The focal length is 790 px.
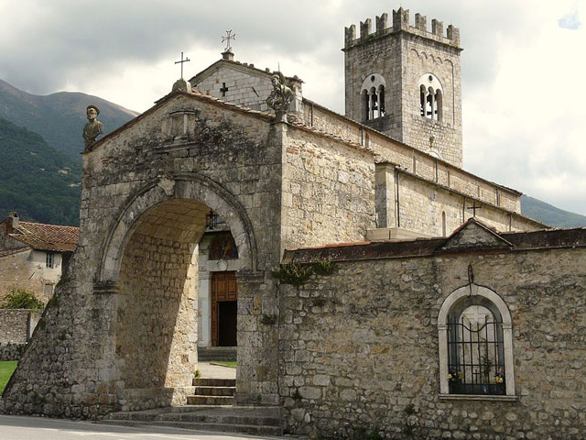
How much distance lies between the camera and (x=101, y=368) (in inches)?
648

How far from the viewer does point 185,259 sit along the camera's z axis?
1878 centimetres

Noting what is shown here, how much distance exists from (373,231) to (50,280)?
31869mm

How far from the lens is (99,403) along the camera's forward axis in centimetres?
1634

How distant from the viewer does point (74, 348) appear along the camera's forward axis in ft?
55.5

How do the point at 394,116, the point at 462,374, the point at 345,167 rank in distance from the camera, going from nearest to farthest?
the point at 462,374
the point at 345,167
the point at 394,116

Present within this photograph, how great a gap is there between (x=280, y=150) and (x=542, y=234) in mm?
5321

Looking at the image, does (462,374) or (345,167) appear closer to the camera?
(462,374)

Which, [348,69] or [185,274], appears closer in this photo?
[185,274]

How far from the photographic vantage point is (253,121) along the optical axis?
15.7 meters

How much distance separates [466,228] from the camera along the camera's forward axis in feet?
41.3

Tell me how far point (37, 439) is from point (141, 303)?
592 cm

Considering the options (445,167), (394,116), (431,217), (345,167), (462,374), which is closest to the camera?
(462,374)

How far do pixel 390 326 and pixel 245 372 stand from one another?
317 centimetres

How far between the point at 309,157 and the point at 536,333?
5.92m

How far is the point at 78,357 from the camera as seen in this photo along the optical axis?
1680 cm

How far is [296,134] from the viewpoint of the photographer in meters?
15.7

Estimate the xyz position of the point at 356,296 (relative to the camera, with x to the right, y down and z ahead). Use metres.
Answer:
(1.09, 1.31, 13.54)

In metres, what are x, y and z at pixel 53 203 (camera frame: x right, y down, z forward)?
(-23.08, -1.55, 75.78)

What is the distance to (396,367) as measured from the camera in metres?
13.0

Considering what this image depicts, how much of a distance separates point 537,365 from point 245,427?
17.0 ft

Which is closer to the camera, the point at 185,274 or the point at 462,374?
the point at 462,374

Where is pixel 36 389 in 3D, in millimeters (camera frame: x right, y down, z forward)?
(-5576, 3668, 17059)
